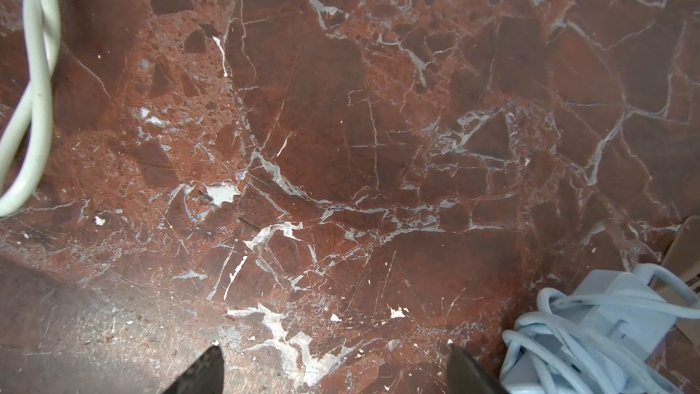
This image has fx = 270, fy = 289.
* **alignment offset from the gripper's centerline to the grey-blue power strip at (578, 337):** right: 16.8 centimetres, then down: 7.0 centimetres
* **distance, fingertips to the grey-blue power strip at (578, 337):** 19.4 centimetres
